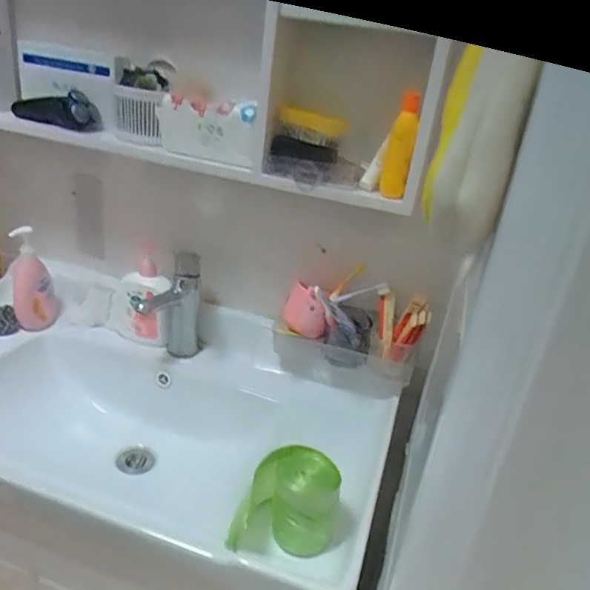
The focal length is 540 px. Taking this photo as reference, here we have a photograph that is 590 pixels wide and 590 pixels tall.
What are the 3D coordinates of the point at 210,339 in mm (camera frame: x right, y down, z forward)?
(-156, 81, 994)

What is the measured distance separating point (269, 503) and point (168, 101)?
0.571 meters

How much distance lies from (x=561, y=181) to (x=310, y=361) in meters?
0.712

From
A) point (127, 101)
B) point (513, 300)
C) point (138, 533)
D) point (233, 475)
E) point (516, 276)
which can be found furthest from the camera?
point (233, 475)

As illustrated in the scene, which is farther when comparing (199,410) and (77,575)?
(199,410)

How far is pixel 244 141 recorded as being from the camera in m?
0.755

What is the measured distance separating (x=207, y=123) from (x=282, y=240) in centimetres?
24.1

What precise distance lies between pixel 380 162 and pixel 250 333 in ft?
1.259

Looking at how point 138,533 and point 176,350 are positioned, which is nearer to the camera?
point 138,533

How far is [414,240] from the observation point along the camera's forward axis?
77.1cm

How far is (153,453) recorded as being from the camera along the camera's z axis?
3.092ft

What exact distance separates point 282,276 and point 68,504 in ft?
1.686

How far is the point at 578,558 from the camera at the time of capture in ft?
1.800

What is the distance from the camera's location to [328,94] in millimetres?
808

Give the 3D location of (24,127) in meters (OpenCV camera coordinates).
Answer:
(-0.450, -0.279, 0.896)

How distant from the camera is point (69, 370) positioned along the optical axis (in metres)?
0.968

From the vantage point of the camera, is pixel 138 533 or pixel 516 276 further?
pixel 138 533

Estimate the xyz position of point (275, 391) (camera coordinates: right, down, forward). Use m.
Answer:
(-0.034, 0.165, 0.924)

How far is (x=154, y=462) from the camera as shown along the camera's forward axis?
3.016 ft

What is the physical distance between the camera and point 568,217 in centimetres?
26.8

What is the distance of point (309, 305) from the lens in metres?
0.857

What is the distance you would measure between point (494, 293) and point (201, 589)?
0.461 m

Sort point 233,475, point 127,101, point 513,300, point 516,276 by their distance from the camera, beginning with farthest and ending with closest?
point 233,475 > point 127,101 > point 513,300 > point 516,276
